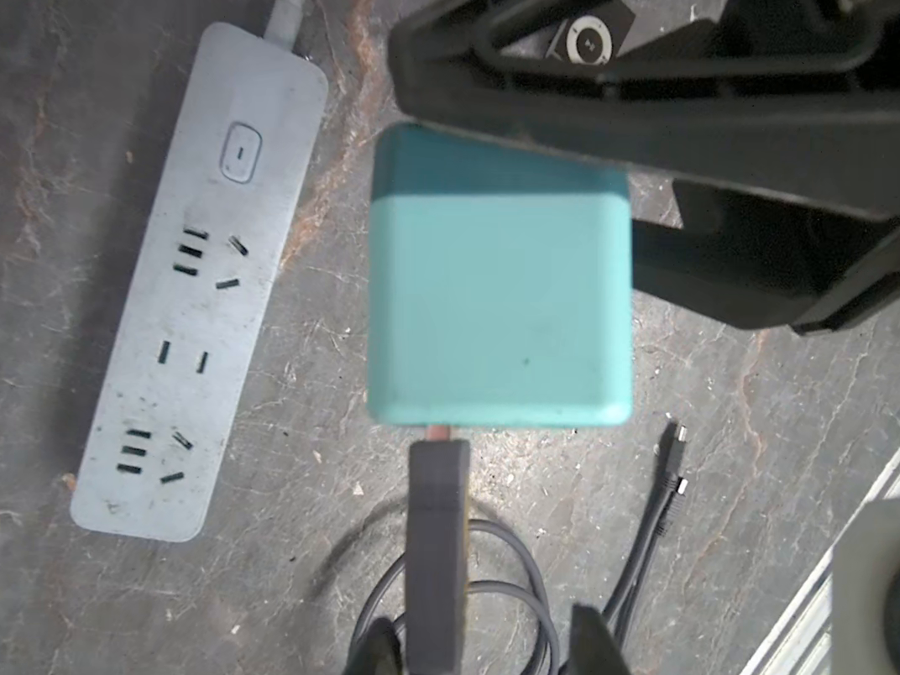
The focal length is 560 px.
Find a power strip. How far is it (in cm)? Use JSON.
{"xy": [197, 280], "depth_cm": 20.0}
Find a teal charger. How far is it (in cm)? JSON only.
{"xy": [498, 307], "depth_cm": 8.5}
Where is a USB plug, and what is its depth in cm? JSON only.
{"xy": [438, 535], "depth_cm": 8.8}
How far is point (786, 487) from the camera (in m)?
0.354
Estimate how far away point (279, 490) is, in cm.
24.9
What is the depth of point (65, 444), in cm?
21.8
